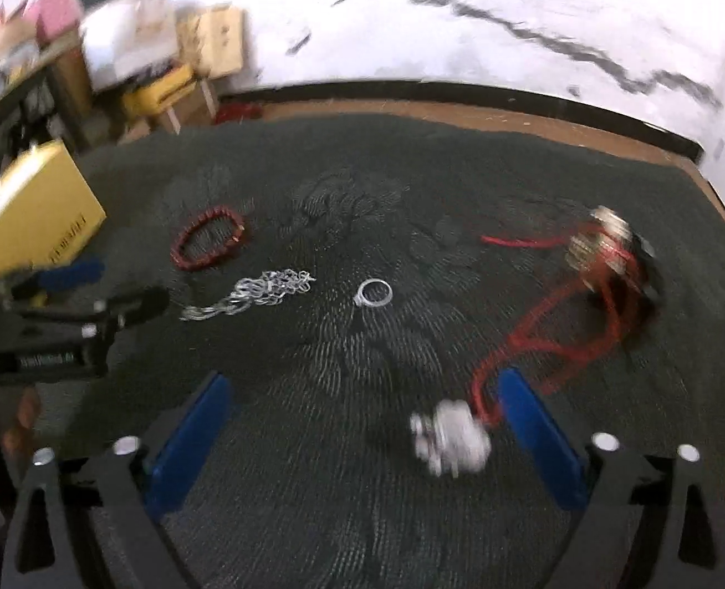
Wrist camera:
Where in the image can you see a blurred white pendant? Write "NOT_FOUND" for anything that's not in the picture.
x=452, y=437
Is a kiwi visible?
No.
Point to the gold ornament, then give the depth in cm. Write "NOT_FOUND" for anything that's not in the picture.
x=601, y=240, 16 cm
